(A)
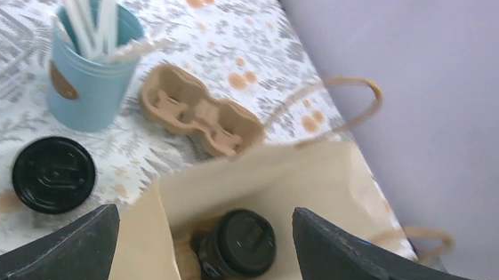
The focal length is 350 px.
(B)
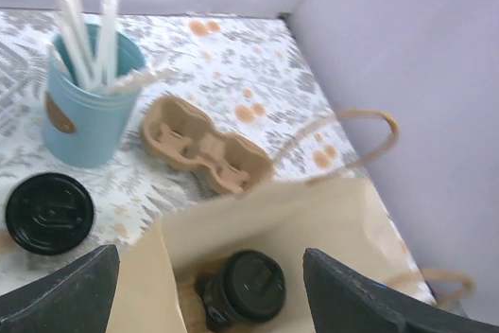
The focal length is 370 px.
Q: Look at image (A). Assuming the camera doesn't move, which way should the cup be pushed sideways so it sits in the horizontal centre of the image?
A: right
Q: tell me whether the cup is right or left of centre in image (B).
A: left
